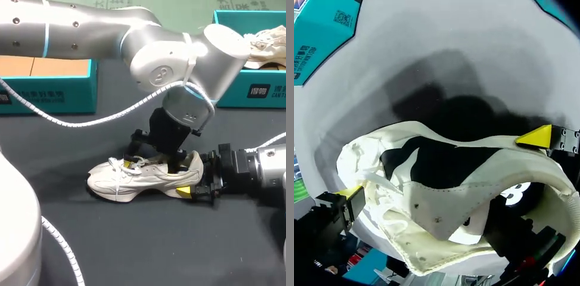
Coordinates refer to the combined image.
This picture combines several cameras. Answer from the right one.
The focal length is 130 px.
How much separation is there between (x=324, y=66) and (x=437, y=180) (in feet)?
1.22

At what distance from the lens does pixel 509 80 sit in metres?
0.11

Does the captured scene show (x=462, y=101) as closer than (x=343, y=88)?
Yes

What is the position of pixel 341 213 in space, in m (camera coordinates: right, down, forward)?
(-0.054, 0.043, 0.050)

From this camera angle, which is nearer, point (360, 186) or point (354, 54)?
point (360, 186)

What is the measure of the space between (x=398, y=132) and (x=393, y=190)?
6.0 cm

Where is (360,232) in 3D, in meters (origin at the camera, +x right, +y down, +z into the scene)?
(-0.242, 0.307, 0.283)

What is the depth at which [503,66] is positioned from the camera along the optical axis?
4.39 inches

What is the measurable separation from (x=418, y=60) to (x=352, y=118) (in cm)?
14.6

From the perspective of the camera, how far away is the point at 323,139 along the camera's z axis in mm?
225

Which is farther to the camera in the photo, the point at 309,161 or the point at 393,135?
the point at 309,161

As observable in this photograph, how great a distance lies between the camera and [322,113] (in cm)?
20.8

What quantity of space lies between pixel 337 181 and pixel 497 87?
0.38 meters

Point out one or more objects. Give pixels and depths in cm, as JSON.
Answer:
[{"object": "pale tongue", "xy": [439, 205], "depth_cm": 6.2}]

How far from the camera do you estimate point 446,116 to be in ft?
0.47

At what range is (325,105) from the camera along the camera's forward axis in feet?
0.65

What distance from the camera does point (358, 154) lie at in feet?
0.40

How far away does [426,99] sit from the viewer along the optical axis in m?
0.14
